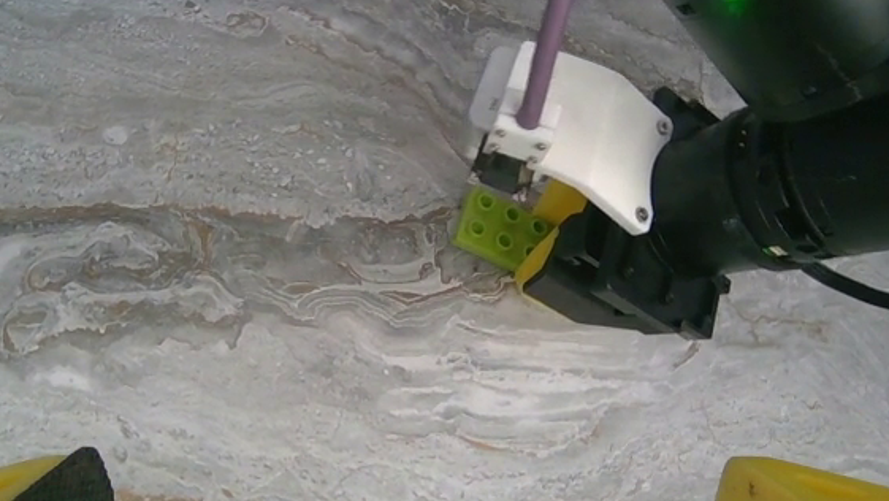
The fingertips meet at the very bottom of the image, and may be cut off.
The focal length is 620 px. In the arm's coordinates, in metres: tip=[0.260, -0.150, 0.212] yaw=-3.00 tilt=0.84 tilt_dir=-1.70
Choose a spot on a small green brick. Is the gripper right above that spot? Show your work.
Small green brick: at (496, 232)
Where the gripper would land: (278, 488)
Offset right in the image ≈ 0.103 m
Offset up in the image ≈ 0.127 m
Image right, in the arm's axes = (cos(yaw), sin(yaw)) = (cos(-3.00), sin(-3.00)) = (-0.990, -0.141)
Image up, in the arm's axes = (-sin(yaw), cos(yaw)) = (0.141, -0.990)
Move = offset right * image right + offset up * image up = 0.103 * (-0.990, -0.141) + 0.127 * (0.141, -0.990) = (-0.084, -0.140) m
Goal = tip + move = (0.260, -0.150) + (-0.084, -0.140) = (0.176, -0.290) m
Length of the move = sqrt((-0.084)^2 + (-0.140)^2) = 0.163 m
Lined up (within 0.02 m)? 0.163 >= 0.02, so no
